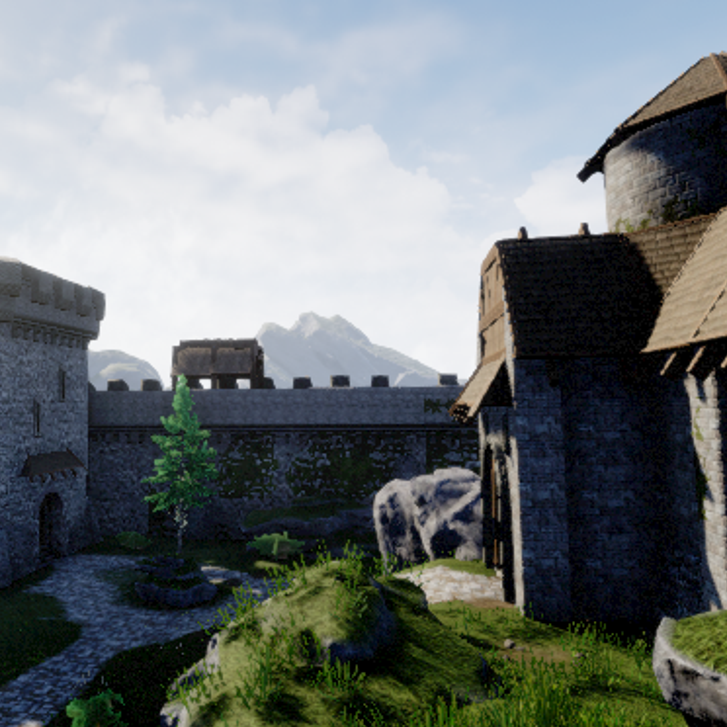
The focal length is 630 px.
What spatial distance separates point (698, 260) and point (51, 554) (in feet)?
119

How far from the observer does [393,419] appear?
43531mm

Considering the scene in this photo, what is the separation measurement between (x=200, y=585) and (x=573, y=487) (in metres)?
18.7

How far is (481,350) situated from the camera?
20572mm

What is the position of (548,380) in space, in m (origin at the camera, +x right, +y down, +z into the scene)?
(4.07, 0.39, 15.18)

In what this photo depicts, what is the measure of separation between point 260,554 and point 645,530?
25.8 metres

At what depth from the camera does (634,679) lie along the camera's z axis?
1200 centimetres

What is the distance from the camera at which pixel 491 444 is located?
17539 millimetres

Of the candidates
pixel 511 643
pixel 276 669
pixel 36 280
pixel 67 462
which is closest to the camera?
pixel 276 669

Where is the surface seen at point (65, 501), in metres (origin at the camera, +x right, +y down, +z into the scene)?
(-18.94, 8.80, 37.25)

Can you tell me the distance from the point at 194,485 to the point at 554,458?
27.6m

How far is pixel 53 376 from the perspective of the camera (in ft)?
118

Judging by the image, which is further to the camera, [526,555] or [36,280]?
[36,280]

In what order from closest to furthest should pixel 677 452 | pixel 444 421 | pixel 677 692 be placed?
1. pixel 677 692
2. pixel 677 452
3. pixel 444 421

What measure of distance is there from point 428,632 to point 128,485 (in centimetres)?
3789

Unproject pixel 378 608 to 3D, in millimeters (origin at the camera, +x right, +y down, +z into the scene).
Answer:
(173, 4433, 11555)

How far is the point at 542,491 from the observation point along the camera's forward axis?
15027mm

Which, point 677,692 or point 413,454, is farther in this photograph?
point 413,454

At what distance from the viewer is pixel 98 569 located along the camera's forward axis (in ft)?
109

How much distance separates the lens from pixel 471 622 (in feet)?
46.3

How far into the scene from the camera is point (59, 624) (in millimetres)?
24139

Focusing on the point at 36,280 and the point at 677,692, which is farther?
the point at 36,280

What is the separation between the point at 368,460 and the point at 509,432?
2850 cm
